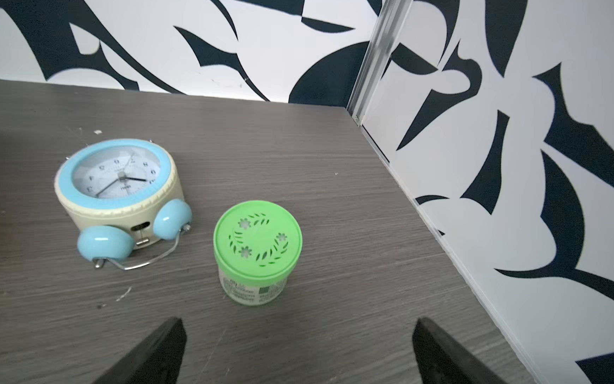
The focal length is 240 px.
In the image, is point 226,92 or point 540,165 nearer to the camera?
point 540,165

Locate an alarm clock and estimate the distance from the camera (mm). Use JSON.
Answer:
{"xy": [121, 185], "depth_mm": 184}

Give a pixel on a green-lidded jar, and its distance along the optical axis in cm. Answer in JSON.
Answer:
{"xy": [258, 243], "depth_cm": 17.6}

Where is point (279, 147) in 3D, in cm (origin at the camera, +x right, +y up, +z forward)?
(-4.2, 6.1, 35.2)

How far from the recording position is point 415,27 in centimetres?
39.0

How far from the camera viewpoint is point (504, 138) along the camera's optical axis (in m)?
0.284

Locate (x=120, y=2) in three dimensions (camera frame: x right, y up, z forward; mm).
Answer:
(-265, 250, 336)

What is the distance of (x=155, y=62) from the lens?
39.3cm

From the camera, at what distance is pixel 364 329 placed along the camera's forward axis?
20.3 cm

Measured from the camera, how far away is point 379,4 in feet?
1.369

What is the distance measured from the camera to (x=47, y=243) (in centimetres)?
19.1

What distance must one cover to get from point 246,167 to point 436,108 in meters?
0.301

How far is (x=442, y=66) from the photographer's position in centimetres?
35.3

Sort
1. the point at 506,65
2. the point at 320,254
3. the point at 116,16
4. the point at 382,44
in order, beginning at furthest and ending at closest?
1. the point at 382,44
2. the point at 116,16
3. the point at 506,65
4. the point at 320,254

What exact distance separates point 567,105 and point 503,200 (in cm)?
10.7

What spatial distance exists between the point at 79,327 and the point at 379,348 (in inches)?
8.65

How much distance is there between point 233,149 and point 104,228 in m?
0.180

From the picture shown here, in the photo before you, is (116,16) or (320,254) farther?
(116,16)

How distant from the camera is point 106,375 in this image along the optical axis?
0.065 meters
